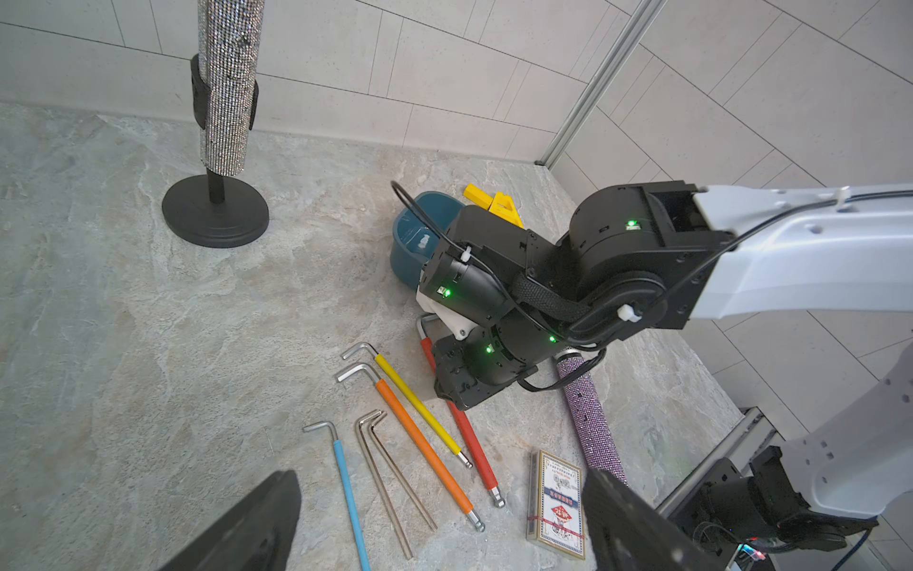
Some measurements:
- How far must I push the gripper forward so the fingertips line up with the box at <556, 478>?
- ~17.3 centimetres.
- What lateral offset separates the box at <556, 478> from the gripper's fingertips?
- 12.6 centimetres to the right.
